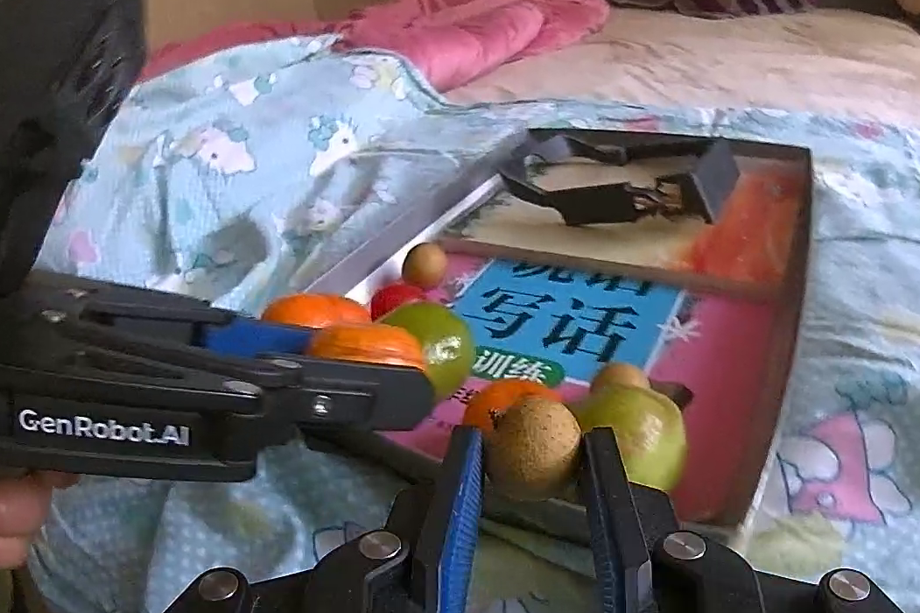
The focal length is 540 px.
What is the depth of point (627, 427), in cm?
14.9
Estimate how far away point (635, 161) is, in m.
0.39
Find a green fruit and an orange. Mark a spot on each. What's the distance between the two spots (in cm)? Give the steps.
Green fruit: at (448, 345), depth ≈ 21.2 cm
Orange: at (307, 309), depth ≈ 19.5 cm
Offset in the image plane ≈ 5.5 cm
Depth offset = 21.2 - 19.5 = 1.7 cm
Distance = √(offset in the image plane² + depth offset²) = √(5.5² + 1.7²) = 5.8 cm
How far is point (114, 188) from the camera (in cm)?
35.9
